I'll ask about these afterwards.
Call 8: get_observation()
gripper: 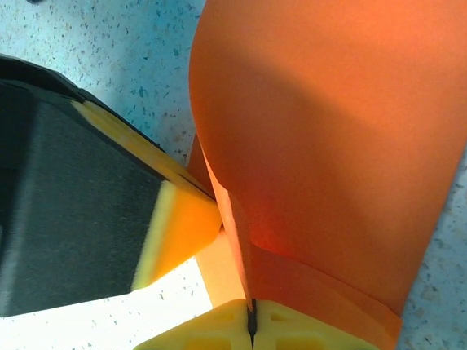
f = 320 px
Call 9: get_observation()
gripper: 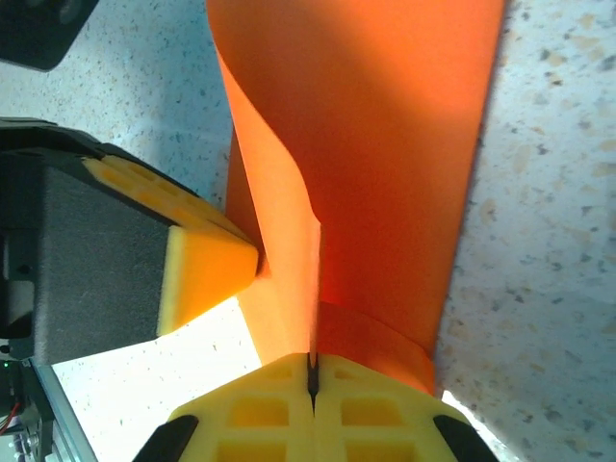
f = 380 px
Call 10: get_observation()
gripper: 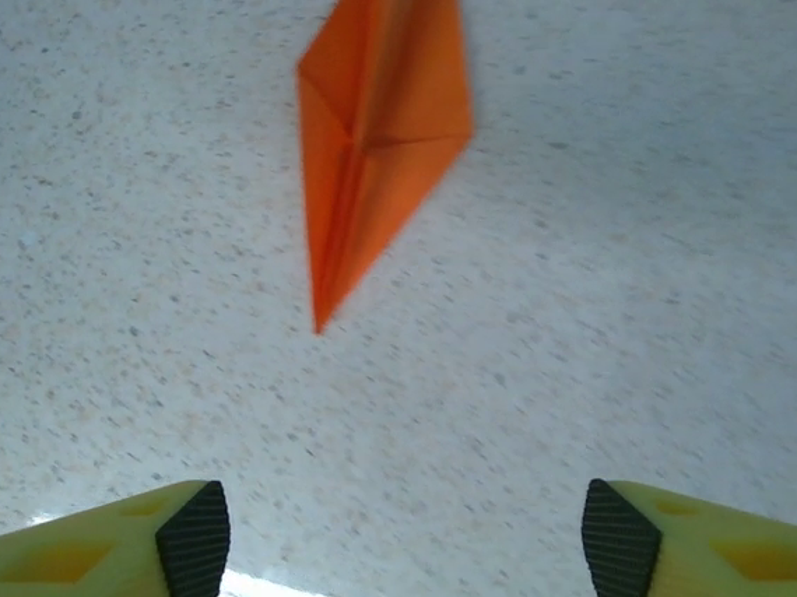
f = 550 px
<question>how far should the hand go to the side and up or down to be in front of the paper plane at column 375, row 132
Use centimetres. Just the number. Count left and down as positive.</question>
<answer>(1.4, -2.7)</answer>
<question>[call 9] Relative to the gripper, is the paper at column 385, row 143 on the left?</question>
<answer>no</answer>
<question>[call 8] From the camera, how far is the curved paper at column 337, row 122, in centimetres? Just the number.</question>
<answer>10.2</answer>
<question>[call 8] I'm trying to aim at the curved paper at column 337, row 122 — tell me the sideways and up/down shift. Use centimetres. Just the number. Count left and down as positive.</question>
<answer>(-2.7, -4.9)</answer>
